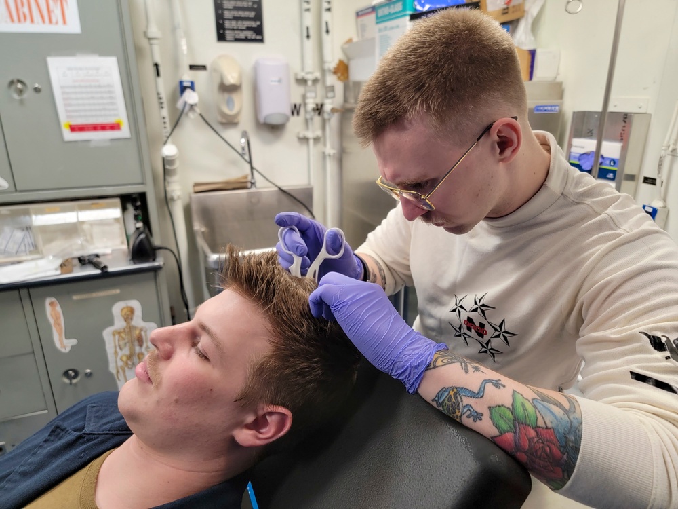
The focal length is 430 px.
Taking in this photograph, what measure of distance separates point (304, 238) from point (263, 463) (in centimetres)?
64

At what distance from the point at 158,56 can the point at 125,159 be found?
67cm

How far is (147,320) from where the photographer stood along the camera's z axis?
2.22m

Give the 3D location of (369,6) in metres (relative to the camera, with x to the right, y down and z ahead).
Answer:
(0.18, -1.45, 2.50)

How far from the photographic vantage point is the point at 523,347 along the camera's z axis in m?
1.09

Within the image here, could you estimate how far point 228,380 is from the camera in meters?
0.96

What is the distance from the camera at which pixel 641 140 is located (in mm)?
1940

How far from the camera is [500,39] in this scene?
96 centimetres

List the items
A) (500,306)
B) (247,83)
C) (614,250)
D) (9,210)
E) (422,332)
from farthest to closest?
(247,83), (9,210), (422,332), (500,306), (614,250)

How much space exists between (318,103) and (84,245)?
1.62 metres

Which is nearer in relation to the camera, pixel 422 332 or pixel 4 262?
pixel 422 332

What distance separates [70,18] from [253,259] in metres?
1.53

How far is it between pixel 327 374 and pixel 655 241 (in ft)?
2.49

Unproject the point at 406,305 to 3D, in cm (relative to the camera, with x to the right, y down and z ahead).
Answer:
(36, 27, 228)

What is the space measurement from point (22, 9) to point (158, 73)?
0.66 metres

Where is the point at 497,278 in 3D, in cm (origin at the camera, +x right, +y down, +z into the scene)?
(42, 6, 113)

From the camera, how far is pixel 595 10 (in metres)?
2.09

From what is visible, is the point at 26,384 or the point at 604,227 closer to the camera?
the point at 604,227

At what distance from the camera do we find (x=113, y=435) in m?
1.16

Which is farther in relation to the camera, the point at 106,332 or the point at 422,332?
the point at 106,332

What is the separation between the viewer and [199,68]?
247 centimetres

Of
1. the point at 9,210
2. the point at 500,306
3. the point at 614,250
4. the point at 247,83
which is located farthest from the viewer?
the point at 247,83

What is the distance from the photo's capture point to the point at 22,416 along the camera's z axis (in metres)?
2.14
